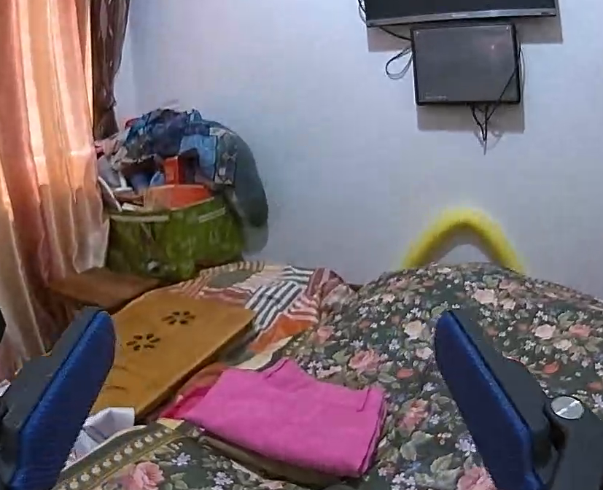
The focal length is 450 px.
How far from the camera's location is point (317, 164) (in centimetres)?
191.3

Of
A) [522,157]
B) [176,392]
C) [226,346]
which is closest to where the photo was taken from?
[176,392]

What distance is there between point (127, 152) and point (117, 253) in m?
0.47

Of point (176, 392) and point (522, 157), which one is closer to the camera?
point (176, 392)

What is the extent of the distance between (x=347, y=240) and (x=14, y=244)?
1.40 meters

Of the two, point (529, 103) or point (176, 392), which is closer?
point (176, 392)

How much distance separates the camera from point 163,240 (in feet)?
5.92

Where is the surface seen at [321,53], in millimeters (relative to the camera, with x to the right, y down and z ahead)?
(90, -793, 1761)

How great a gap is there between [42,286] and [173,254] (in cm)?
58.9

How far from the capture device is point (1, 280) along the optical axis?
58.83 inches

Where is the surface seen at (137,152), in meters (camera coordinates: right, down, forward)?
(-0.746, -0.415, 1.927)

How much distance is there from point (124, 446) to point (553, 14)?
1706 millimetres

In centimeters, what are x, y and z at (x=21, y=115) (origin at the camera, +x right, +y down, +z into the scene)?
(-118.1, -52.4, 158.2)

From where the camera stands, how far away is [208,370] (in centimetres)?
94.3

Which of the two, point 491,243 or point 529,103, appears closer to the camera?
point 529,103

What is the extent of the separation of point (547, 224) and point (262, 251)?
4.255 ft

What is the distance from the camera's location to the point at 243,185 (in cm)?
196.7

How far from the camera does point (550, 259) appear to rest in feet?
5.17

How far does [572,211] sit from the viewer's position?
1486 millimetres

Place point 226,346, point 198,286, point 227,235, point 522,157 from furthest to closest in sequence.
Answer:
point 227,235, point 522,157, point 198,286, point 226,346

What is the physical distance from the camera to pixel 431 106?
1627 mm

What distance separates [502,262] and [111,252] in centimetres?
168.5

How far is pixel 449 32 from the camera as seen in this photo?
1.43 meters
